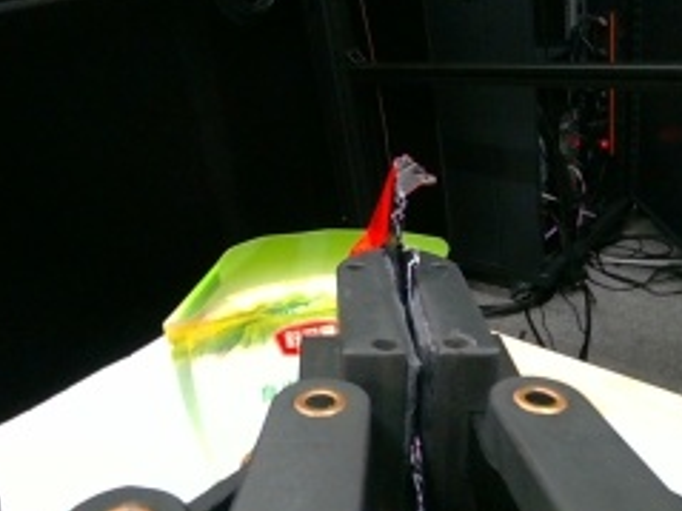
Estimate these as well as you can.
Query: Distance between pixel x=172, y=89 and pixel x=107, y=201 please
In millimeters, please.
Result: Roughly 271 millimetres
Query: Can you measure pixel x=632, y=381 to pixel x=321, y=252 in millimeters?
Result: Roughly 313 millimetres
Query: In this photo, does pixel x=632, y=381 lie less than 700 millimetres from the point the shot was taken from? Reply YES or NO.
Result: YES
Query: How long would a straight line from pixel x=243, y=418 to pixel x=429, y=415 be in millimeters?
Result: Roughly 275 millimetres
Query: Is pixel x=321, y=252 nearer to the point the photo was taken from than pixel x=429, y=415? Reply YES or NO.
Result: NO
Query: Give the depth of pixel x=7, y=107 relative to the camera. In millimeters, please.
Result: Roughly 1092 millimetres
Query: Compute the depth of pixel x=107, y=201 in camera coordinates. In millimeters, please.
Result: Roughly 1251 millimetres
Query: How far from the camera would you say pixel x=172, y=89 is in millimeters?
Result: Roughly 1300 millimetres
